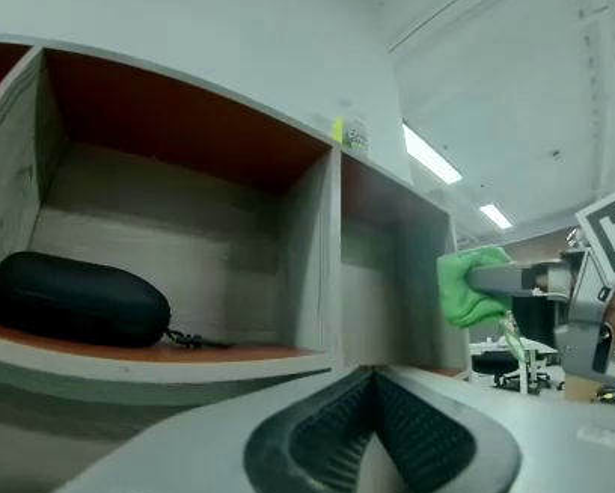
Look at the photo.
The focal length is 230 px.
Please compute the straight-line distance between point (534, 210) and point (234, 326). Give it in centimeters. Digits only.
499.2
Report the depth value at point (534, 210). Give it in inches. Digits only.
112.6
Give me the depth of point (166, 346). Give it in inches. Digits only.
7.1
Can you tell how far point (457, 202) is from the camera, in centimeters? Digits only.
312.3
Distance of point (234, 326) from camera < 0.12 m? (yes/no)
No.
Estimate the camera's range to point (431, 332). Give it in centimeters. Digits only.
34.4
